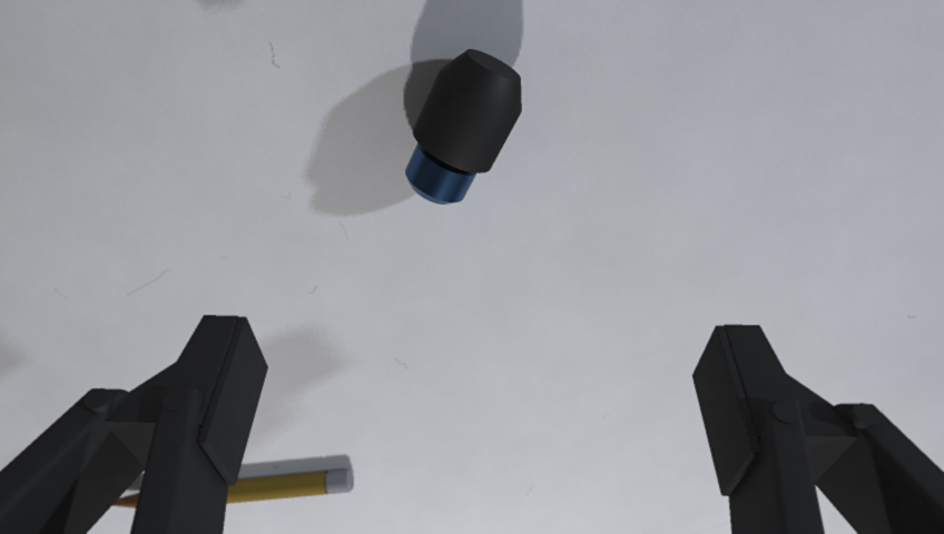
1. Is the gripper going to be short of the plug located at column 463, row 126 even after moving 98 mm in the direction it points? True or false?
False.
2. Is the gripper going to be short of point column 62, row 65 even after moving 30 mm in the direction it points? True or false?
True.
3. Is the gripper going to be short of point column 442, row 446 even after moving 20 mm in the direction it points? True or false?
True.
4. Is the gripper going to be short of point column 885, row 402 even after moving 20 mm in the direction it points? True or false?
True.
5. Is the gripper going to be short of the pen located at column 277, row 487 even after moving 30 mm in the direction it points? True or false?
False.
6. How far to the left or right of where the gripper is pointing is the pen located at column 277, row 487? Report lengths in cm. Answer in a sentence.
The left/right gap between the gripper fingers and the pen located at column 277, row 487 measures 7.8 cm left.
